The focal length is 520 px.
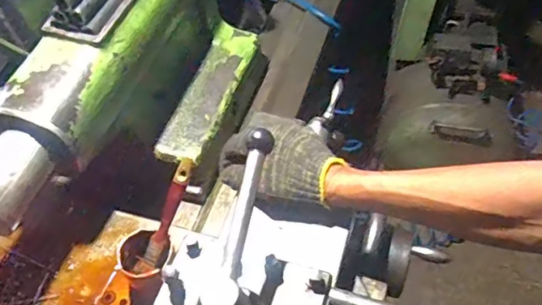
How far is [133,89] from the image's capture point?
76.3 cm

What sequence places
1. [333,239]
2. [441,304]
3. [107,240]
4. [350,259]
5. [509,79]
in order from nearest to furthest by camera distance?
1. [333,239]
2. [107,240]
3. [350,259]
4. [509,79]
5. [441,304]

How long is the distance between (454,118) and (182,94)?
2.410 ft

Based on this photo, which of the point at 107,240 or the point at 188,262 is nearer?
the point at 188,262

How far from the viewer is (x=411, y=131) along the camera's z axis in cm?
130.8

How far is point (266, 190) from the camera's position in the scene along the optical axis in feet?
1.855

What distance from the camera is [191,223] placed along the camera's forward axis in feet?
2.626

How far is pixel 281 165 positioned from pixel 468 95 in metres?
0.910

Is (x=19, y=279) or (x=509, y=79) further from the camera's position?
(x=509, y=79)

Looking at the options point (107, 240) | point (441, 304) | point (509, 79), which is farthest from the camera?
point (441, 304)

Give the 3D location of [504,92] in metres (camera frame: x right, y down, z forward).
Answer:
(0.580, -0.150, 1.295)

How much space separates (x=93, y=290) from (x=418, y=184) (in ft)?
1.297

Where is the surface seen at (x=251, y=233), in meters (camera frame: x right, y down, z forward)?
(-0.021, 0.090, 0.582)

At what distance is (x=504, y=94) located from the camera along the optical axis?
1306 millimetres

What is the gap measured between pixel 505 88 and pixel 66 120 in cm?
108.3

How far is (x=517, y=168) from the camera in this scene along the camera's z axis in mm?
435

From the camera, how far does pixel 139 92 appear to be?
0.771 m

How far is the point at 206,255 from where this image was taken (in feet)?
1.509

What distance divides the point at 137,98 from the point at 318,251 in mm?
363

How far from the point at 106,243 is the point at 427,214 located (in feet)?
1.289

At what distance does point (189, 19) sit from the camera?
858 mm

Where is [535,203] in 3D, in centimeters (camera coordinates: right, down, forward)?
(21.3, 4.1, 41.9)

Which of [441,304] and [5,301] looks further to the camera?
[441,304]
